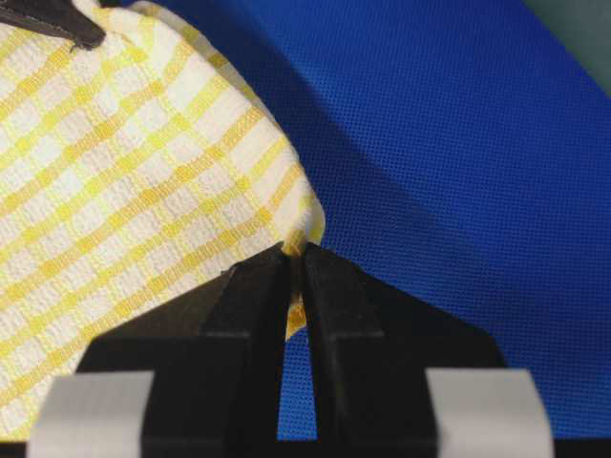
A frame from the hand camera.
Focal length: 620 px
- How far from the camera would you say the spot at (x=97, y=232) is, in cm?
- That's 19.5 cm.
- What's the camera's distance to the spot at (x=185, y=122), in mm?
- About 194 mm.
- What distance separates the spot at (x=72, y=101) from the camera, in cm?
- Close to 19.8 cm.
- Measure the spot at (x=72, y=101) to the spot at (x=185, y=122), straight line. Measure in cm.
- 3.8 cm
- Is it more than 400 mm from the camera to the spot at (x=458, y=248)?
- No
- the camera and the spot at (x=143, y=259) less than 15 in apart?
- Yes
